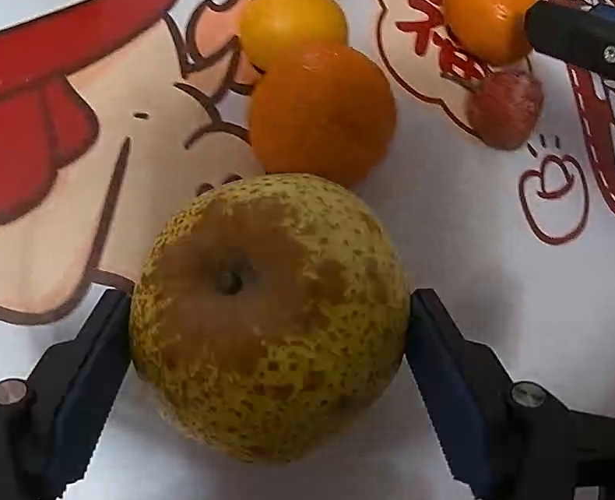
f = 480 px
Find the distance between the surface at column 50, row 221 and the camera. Reply in plain English.
The surface at column 50, row 221 sits about 13.5 centimeters away.
Find the distance between the surface at column 300, row 304 and the camera. Reply in plain English.
The surface at column 300, row 304 sits about 9.0 centimeters away.
Find the distance between the speckled yellow-brown pear at column 269, row 318 and the camera. Reply in plain English.
The speckled yellow-brown pear at column 269, row 318 sits about 8.9 centimeters away.
Find the distance between the surface at column 136, row 160 and the camera. Reply in plain English.
The surface at column 136, row 160 sits about 14.5 centimeters away.
Find the distance between the surface at column 173, row 153 and the camera. Reply in plain English.
The surface at column 173, row 153 sits about 14.9 centimeters away.
Find the distance between the surface at column 342, row 254 and the camera. Reply in plain English.
The surface at column 342, row 254 sits about 9.5 centimeters away.
What depth does the camera see the surface at column 558, row 385 at? Reply in plain English.
About 17.6 centimeters from the camera.
